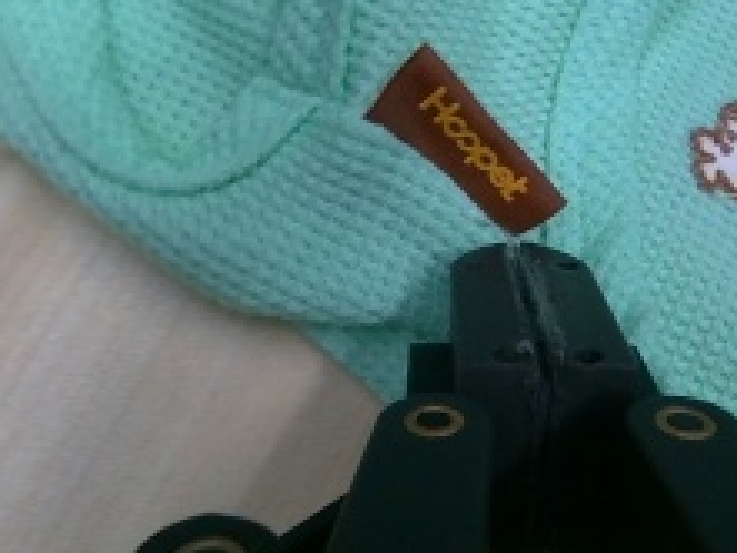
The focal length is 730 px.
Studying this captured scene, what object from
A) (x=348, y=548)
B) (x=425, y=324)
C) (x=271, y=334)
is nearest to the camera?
(x=348, y=548)

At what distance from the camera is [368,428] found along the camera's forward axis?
107mm

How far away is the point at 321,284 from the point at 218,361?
29 mm

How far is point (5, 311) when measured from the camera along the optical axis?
11.6 centimetres

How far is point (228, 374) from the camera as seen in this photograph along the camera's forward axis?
0.114 m

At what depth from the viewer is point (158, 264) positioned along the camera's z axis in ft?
0.385

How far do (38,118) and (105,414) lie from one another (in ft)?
0.154

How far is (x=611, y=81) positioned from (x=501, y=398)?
2.28 inches

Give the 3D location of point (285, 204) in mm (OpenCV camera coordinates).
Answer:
(-11, -9, 96)

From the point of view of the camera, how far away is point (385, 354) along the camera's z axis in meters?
0.095

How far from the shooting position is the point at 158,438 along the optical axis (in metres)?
0.112

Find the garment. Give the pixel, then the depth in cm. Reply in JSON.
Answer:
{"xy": [245, 61], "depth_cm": 10.3}

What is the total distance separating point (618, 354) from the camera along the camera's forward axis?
7.5 cm

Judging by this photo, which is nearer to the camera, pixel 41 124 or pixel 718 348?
pixel 718 348

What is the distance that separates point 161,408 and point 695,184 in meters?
0.088

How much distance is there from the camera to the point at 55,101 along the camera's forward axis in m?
0.117

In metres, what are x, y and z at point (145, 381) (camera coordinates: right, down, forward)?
(-0.033, 0.016, 0.114)

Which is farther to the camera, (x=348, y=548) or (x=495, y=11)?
(x=495, y=11)
